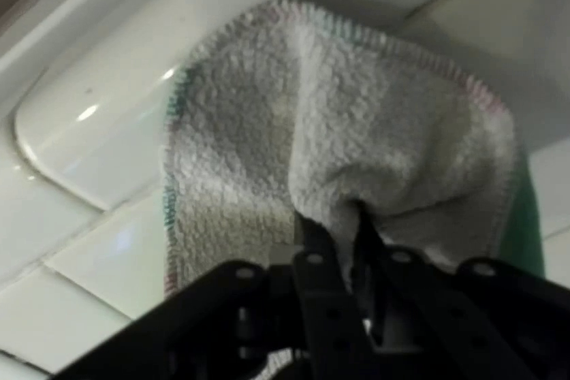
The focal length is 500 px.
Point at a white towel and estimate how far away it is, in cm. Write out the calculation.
Position in the image: (311, 133)
Endpoints: (164, 152), (513, 118)
Size in pixels = √((513 - 164)² + (152 - 118)²) = 351 px
True size ≈ 9.9 cm
Distance from the camera = focal length · true size / size in pixels = 500 · 9.9 / 351 = 14.1 cm
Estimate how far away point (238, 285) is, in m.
0.114
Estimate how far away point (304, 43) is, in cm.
13.1
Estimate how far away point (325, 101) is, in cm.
13.6
